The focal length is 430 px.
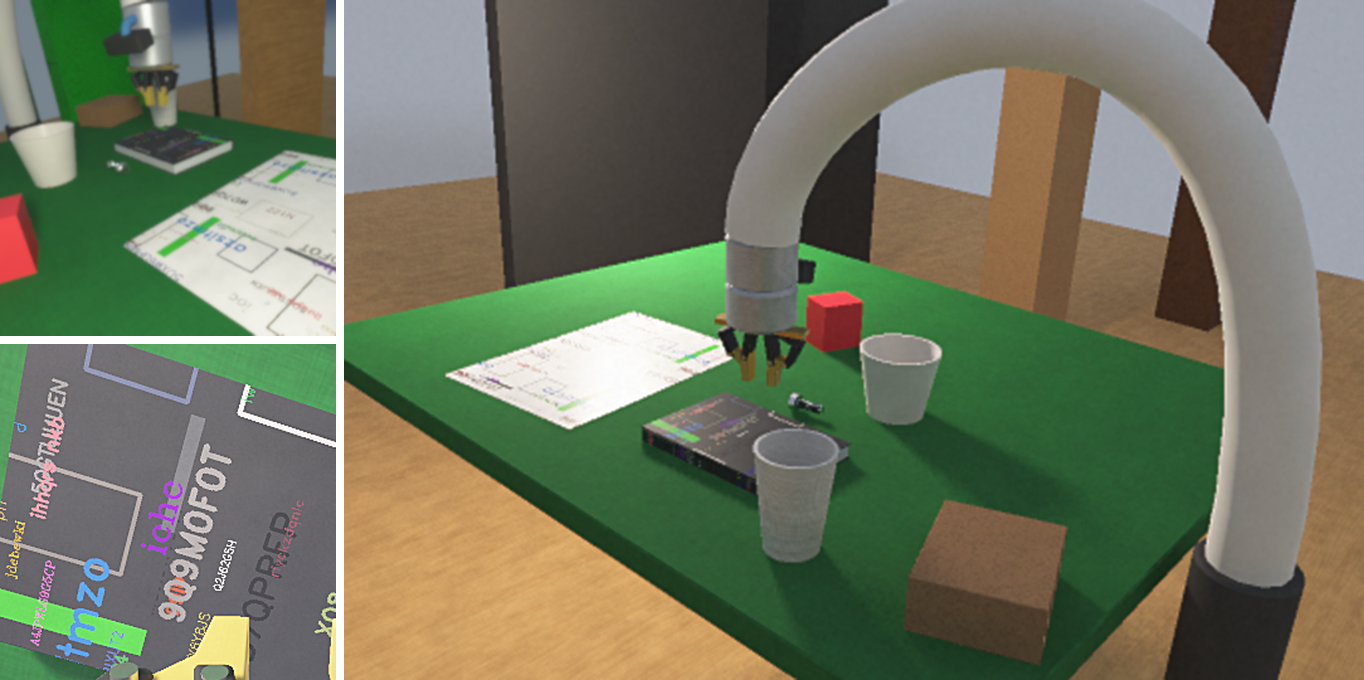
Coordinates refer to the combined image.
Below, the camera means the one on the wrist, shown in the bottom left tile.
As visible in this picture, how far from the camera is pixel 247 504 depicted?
5.97 inches

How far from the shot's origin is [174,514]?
0.518 feet

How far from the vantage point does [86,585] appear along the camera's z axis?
0.559 ft

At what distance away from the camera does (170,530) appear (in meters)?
0.159

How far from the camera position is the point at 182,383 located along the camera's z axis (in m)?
0.148

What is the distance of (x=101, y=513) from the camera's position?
0.163 meters

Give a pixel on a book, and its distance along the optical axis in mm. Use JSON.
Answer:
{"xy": [223, 523], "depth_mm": 155}

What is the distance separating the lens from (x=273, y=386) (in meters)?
0.157
